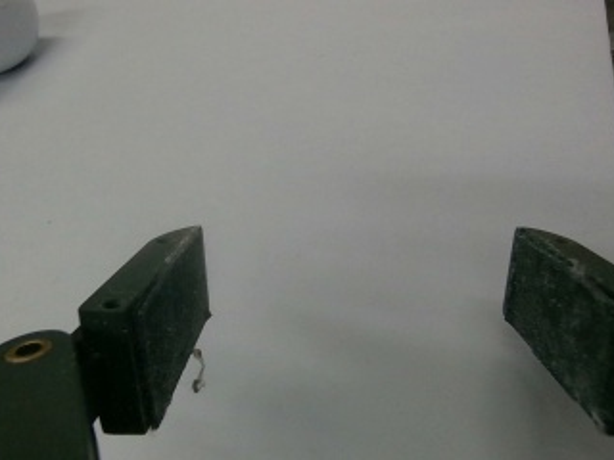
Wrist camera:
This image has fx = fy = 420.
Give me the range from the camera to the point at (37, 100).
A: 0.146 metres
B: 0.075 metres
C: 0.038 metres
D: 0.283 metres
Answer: D
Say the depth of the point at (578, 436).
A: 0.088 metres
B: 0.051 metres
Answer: A
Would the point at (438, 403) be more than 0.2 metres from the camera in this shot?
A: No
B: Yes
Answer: A
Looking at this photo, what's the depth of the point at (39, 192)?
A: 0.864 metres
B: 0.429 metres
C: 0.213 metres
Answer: C
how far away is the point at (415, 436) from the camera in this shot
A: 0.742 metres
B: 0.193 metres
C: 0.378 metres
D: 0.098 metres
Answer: D
